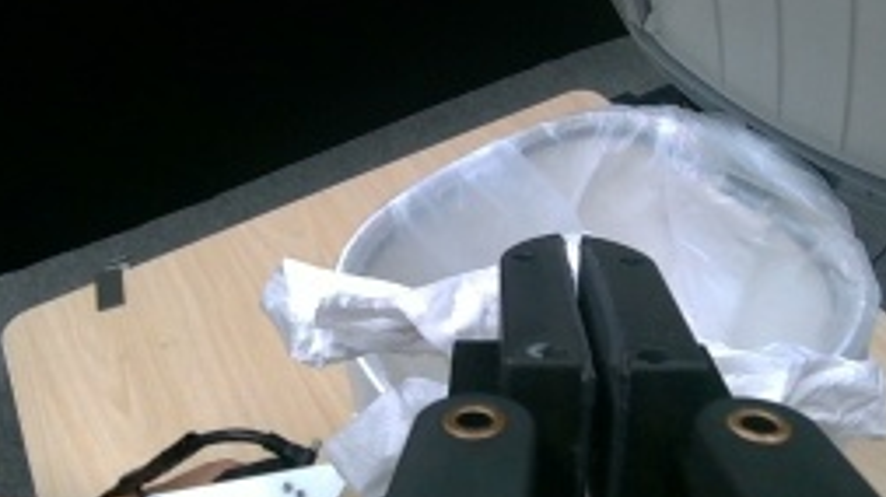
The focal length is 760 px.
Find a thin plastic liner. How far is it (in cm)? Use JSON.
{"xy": [656, 180], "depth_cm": 39.0}
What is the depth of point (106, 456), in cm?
52.7
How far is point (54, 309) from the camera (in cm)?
62.4
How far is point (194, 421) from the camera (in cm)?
54.6
